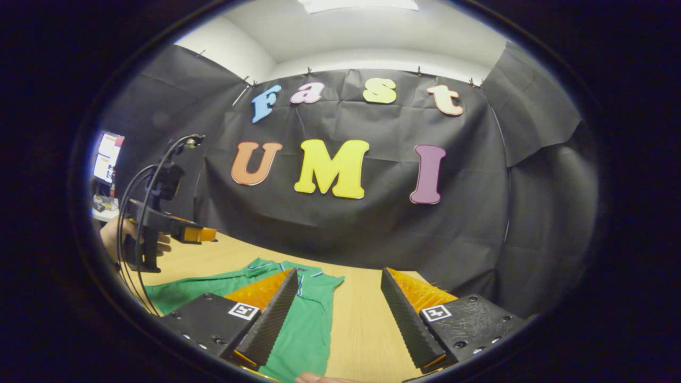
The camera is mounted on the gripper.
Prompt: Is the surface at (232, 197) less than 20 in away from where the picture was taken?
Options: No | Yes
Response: No

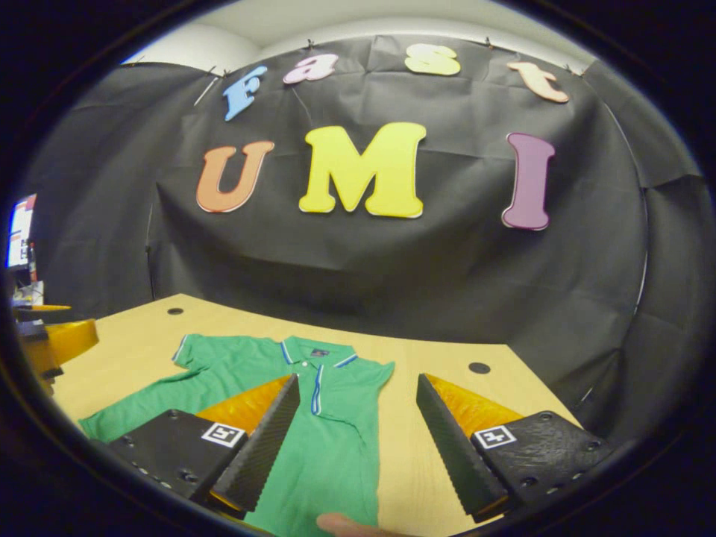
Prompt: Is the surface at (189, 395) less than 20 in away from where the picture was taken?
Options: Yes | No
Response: Yes

